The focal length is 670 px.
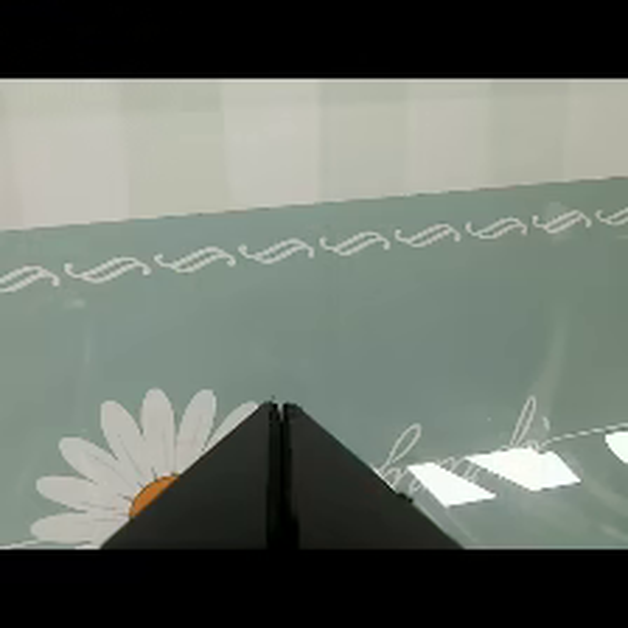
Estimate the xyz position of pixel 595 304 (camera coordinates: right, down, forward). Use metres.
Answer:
(0.153, -0.010, 0.340)

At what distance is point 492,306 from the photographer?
0.323m

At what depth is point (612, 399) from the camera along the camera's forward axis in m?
0.359

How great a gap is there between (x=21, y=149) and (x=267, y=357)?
12.9 centimetres

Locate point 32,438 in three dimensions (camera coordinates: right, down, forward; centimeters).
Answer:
(-10.7, 4.7, 27.7)

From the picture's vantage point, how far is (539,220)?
0.318 m

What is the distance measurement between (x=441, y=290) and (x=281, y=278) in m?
0.078

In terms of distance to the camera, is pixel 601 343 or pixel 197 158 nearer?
pixel 197 158

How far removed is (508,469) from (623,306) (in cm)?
10.2

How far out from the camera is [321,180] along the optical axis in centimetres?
28.3

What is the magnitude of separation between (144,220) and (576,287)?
0.212 meters

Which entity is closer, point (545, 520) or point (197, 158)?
point (197, 158)

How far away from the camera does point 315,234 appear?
28.9 cm

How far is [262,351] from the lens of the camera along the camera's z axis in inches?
11.64

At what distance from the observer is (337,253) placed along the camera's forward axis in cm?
29.4

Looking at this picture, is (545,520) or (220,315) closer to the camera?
(220,315)

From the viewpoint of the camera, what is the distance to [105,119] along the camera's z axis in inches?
9.98

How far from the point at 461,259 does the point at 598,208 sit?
0.076m

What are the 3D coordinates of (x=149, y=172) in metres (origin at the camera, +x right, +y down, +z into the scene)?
(-0.056, -0.060, 0.263)

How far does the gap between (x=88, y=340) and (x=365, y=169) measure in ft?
0.446

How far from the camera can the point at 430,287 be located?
31.1 cm
